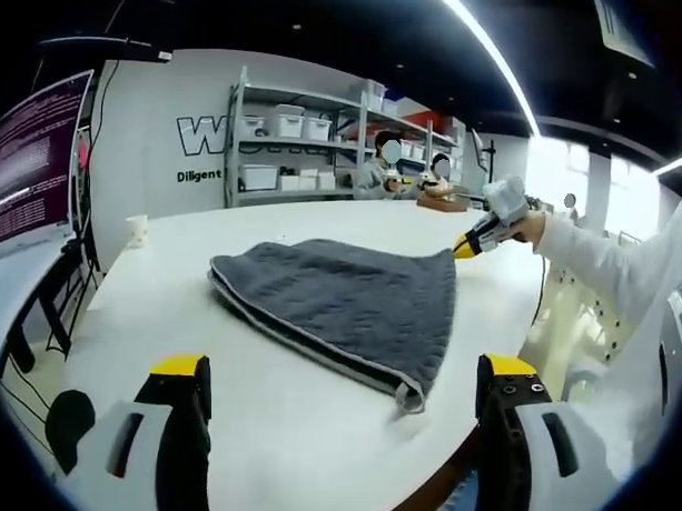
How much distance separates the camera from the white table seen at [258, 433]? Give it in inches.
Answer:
The depth is 5.4in.
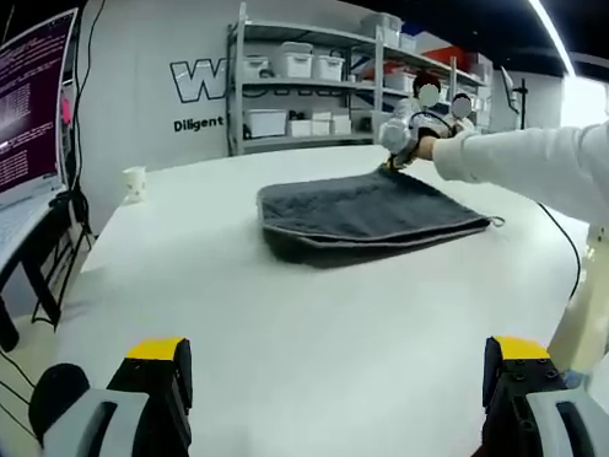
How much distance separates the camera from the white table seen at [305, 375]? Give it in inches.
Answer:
The depth is 6.7in.
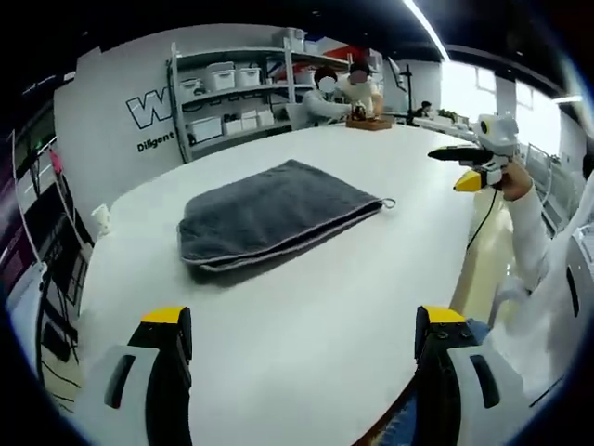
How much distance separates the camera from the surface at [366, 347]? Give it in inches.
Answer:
The depth is 6.5in.
